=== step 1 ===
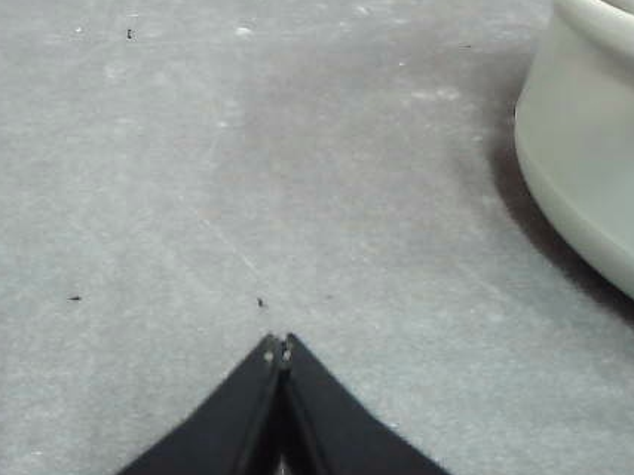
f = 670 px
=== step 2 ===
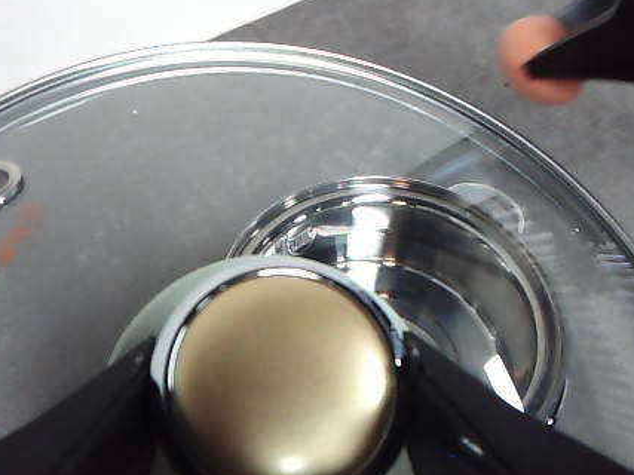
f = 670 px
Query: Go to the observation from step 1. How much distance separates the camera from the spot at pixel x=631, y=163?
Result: Somewhere near 0.246 meters.
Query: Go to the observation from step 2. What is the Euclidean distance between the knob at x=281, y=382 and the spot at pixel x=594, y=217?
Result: About 0.178 meters.
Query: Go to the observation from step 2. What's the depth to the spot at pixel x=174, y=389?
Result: Maybe 0.108 meters.
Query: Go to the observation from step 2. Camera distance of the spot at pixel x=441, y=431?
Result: It's roughly 0.109 meters from the lens.
